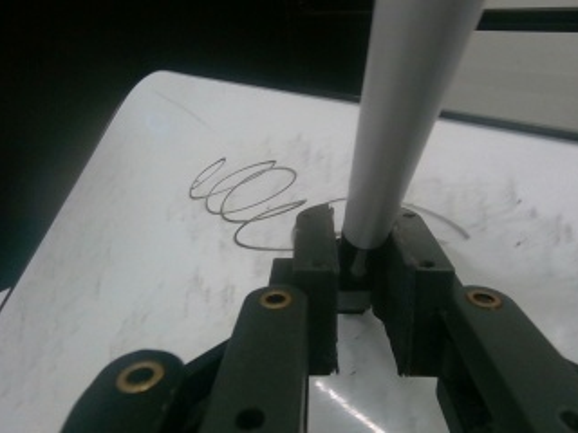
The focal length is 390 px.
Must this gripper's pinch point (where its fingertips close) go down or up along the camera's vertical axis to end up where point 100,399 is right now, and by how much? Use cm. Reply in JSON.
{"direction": "down", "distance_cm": 1.8}

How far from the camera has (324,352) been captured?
7.7cm

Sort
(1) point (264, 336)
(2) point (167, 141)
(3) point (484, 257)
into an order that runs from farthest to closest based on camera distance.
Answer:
1. (2) point (167, 141)
2. (3) point (484, 257)
3. (1) point (264, 336)

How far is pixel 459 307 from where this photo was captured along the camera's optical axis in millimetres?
66

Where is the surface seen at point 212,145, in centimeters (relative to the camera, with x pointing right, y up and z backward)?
(-3.7, 3.5, -19.7)

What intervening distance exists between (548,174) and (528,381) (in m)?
0.07

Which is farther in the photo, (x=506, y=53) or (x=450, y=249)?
(x=506, y=53)

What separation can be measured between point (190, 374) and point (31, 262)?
0.843ft

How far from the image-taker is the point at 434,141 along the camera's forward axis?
126 mm

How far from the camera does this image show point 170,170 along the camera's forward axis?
0.21 meters

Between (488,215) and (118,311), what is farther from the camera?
(118,311)

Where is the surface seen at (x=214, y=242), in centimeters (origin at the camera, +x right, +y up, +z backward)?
(-3.1, -1.1, -17.1)

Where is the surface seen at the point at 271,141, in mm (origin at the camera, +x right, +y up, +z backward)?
(-7, 33, -173)

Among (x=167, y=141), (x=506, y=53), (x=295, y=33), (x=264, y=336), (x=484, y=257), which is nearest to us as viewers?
(x=264, y=336)

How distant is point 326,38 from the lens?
1.27 metres

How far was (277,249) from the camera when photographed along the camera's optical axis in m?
0.15

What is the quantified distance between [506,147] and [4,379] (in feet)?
0.92

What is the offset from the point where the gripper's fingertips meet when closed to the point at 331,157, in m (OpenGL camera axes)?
(-0.002, 0.029, -0.038)

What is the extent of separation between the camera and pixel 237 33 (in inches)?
39.97

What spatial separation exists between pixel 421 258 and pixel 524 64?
1.58m

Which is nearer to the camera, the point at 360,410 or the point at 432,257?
the point at 432,257

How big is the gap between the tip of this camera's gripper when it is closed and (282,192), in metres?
0.05

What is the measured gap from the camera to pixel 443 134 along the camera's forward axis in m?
0.12

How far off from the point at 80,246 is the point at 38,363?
0.213ft

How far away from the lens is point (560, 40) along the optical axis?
47.62 inches

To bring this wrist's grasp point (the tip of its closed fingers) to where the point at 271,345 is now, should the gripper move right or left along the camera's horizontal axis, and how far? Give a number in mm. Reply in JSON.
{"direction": "left", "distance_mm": 21}

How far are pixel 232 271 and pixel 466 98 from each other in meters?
1.64
